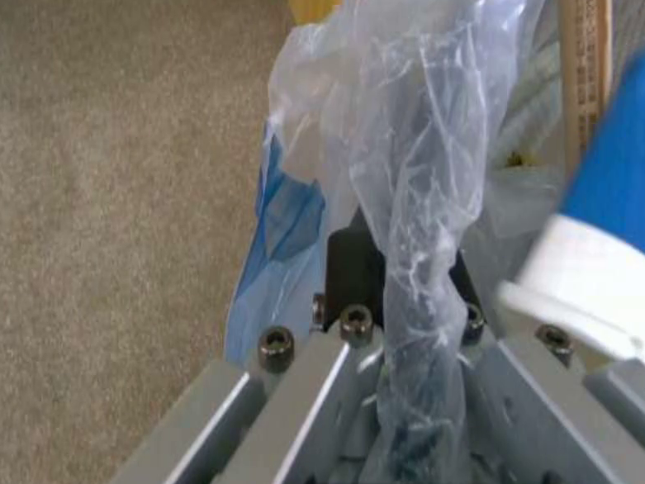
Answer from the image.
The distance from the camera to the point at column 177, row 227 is 0.412 m.
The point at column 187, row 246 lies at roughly 0.404 m from the camera.
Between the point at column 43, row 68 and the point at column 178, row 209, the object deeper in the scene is the point at column 43, row 68.
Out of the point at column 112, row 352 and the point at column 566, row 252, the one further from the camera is the point at column 112, row 352.
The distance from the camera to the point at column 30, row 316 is 0.360 m.
